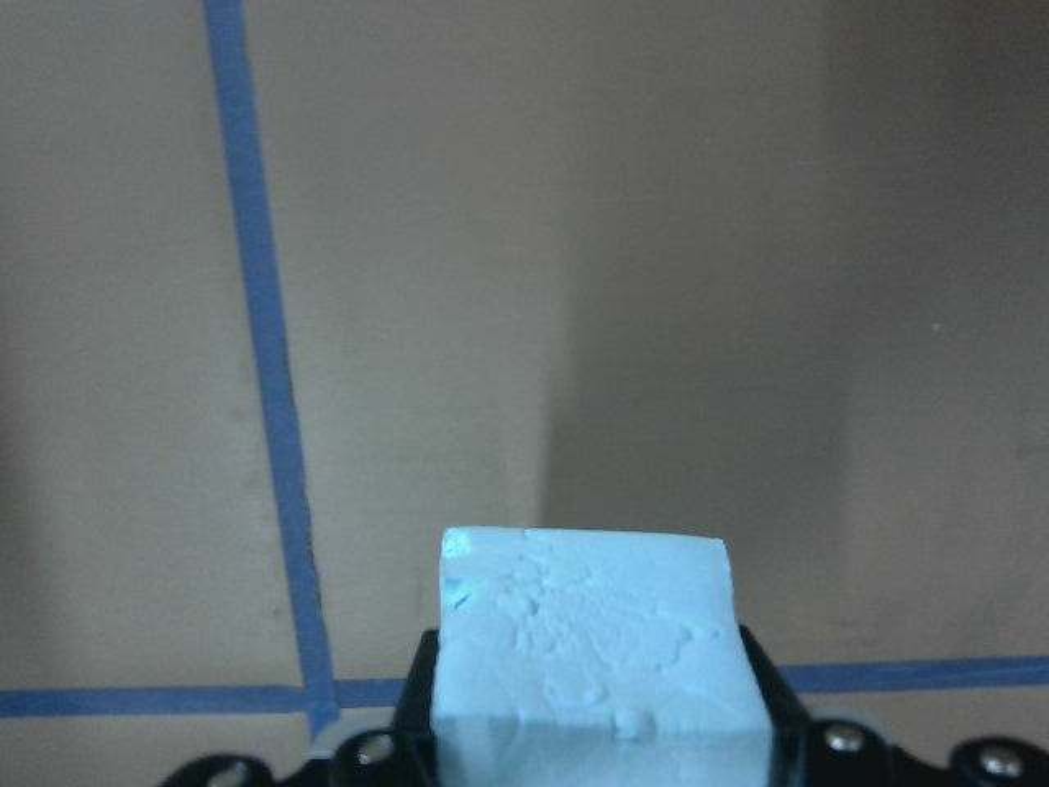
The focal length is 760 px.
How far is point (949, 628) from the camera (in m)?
0.222
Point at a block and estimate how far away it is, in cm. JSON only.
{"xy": [595, 668], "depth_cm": 13.4}
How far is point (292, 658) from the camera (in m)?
0.236
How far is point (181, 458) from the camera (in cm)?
22.4
